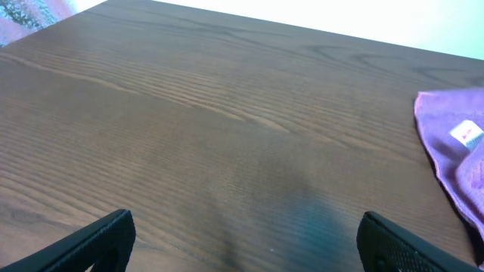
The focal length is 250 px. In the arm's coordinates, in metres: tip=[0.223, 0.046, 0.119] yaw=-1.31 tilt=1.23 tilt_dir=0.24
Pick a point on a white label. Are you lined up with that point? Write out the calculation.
White label: at (466, 132)
Going straight down, the gripper lands: below the image
Gap right in the image: about 0.313 m
Gap up in the image: about 0.195 m
Image right, in the arm's axes = (cos(yaw), sin(yaw)) = (cos(-1.31), sin(-1.31)) = (0.258, -0.966)
Image up, in the arm's axes = (-sin(yaw), cos(yaw)) = (0.966, 0.258)
Move = gap right * image right + gap up * image up = 0.313 * (0.258, -0.966) + 0.195 * (0.966, 0.258) = (0.269, -0.252) m
New position = tip + move = (0.223, 0.046) + (0.269, -0.252) = (0.492, -0.206) m
Length of the move = sqrt(0.269^2 + (-0.252)^2) = 0.369 m
Lined up (within 0.02 m)? 0.369 >= 0.02, so no
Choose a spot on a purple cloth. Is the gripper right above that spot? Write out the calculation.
Purple cloth: at (446, 108)
Going straight down, the gripper lands: below the image
Gap right in the image: about 0.317 m
Gap up in the image: about 0.249 m
Image right, in the arm's axes = (cos(yaw), sin(yaw)) = (cos(-1.31), sin(-1.31)) = (0.258, -0.966)
Image up, in the arm's axes = (-sin(yaw), cos(yaw)) = (0.966, 0.258)
Move = gap right * image right + gap up * image up = 0.317 * (0.258, -0.966) + 0.249 * (0.966, 0.258) = (0.322, -0.242) m
New position = tip + move = (0.223, 0.046) + (0.322, -0.242) = (0.545, -0.196) m
Length of the move = sqrt(0.322^2 + (-0.242)^2) = 0.403 m
Lined up (within 0.02 m)? 0.403 >= 0.02, so no
